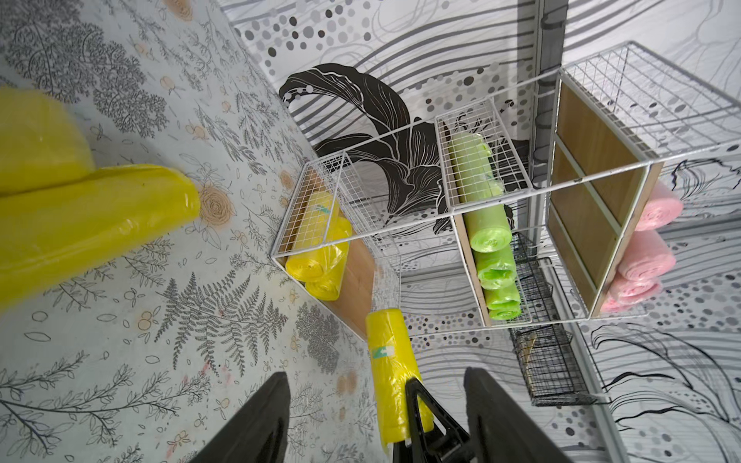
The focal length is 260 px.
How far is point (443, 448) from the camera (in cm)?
26.9
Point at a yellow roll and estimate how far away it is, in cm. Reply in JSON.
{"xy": [395, 369], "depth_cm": 30.3}
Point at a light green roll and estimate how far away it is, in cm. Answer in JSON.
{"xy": [495, 264], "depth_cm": 33.1}
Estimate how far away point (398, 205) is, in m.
0.680
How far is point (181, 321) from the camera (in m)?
0.233
